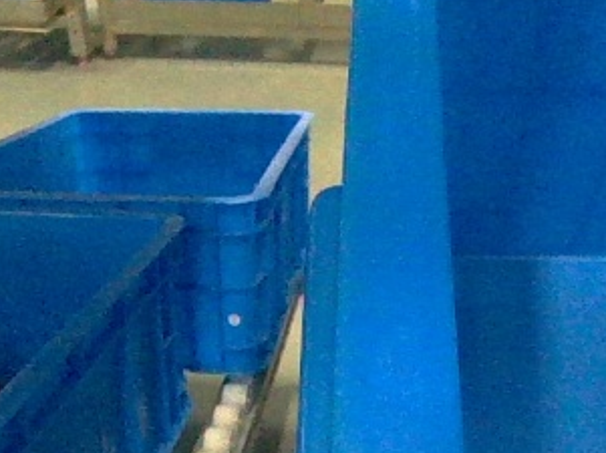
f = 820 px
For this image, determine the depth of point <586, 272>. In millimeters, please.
311 mm.
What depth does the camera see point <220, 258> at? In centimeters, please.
66.5 cm.
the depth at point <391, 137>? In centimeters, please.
13.3 cm.
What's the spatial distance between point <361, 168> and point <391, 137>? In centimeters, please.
0.9 cm.
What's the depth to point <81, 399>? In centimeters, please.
43.6 cm.
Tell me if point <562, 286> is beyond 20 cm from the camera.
Yes.
